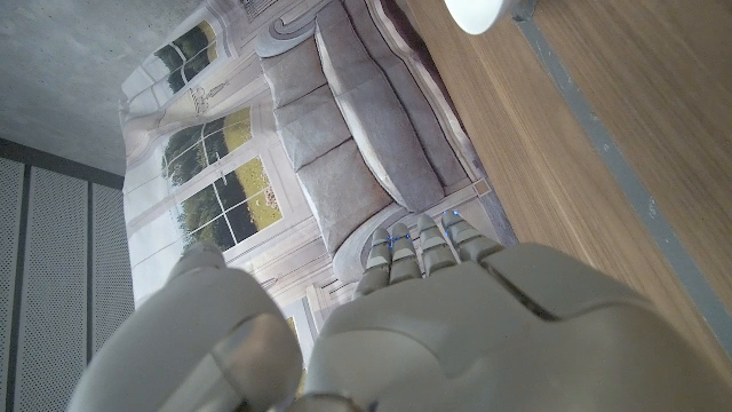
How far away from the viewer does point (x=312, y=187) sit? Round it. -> Roughly 56 centimetres.
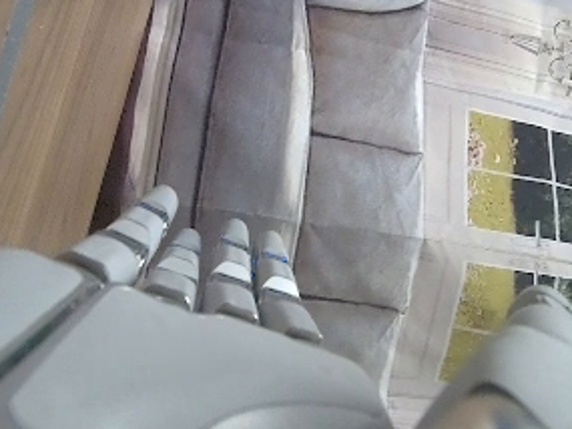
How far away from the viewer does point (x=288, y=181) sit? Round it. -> Roughly 53 centimetres.
